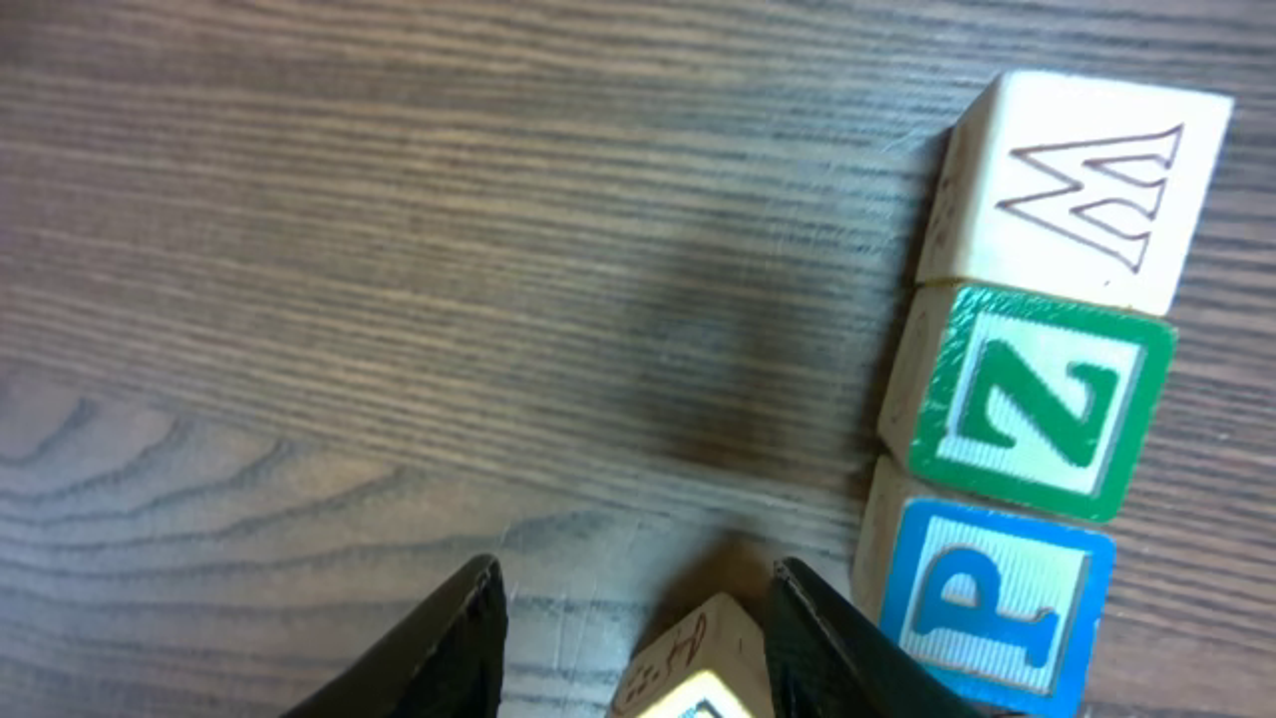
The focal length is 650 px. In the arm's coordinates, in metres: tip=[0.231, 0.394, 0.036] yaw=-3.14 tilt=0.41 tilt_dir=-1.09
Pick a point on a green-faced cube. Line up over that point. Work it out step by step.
Green-faced cube: at (1029, 369)
Where the gripper would land: (672, 507)
Gap right in the image ≈ 0.056 m
Gap up in the image ≈ 0.033 m
Image right, in the arm's axes = (cos(yaw), sin(yaw)) = (cos(-3.14), sin(-3.14)) = (-1.000, -0.002)
Image up, in the arm's axes = (-sin(yaw), cos(yaw)) = (0.002, -1.000)
Move = gap right * image right + gap up * image up = 0.056 * (-1.000, -0.002) + 0.033 * (0.002, -1.000) = (-0.056, -0.033) m
Target = tip + move = (0.231, 0.394) + (-0.056, -0.033) = (0.175, 0.361) m
Length of the move = sqrt((-0.056)^2 + (-0.033)^2) = 0.065 m
Already lined up (within 0.02 m)? 0.065 >= 0.02, so no
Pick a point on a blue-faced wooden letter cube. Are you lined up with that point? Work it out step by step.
Blue-faced wooden letter cube: at (981, 579)
Where the gripper would land: (672, 507)
Gap right in the image ≈ 0.051 m
Gap up in the image ≈ 0.001 m
Image right, in the arm's axes = (cos(yaw), sin(yaw)) = (cos(-3.14), sin(-3.14)) = (-1.000, -0.002)
Image up, in the arm's axes = (-sin(yaw), cos(yaw)) = (0.002, -1.000)
Move = gap right * image right + gap up * image up = 0.051 * (-1.000, -0.002) + 0.001 * (0.002, -1.000) = (-0.051, -0.001) m
Target = tip + move = (0.231, 0.394) + (-0.051, -0.001) = (0.180, 0.393) m
Length of the move = sqrt((-0.051)^2 + (-0.001)^2) = 0.051 m
Lined up (within 0.02 m)? 0.051 >= 0.02, so no
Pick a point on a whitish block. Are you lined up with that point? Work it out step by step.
Whitish block: at (1083, 152)
Where the gripper would land: (672, 507)
Gap right in the image ≈ 0.061 m
Gap up in the image ≈ 0.064 m
Image right, in the arm's axes = (cos(yaw), sin(yaw)) = (cos(-3.14), sin(-3.14)) = (-1.000, -0.002)
Image up, in the arm's axes = (-sin(yaw), cos(yaw)) = (0.002, -1.000)
Move = gap right * image right + gap up * image up = 0.061 * (-1.000, -0.002) + 0.064 * (0.002, -1.000) = (-0.061, -0.064) m
Target = tip + move = (0.231, 0.394) + (-0.061, -0.064) = (0.170, 0.330) m
Length of the move = sqrt((-0.061)^2 + (-0.064)^2) = 0.088 m
Lined up (within 0.02 m)? 0.088 >= 0.02, so no
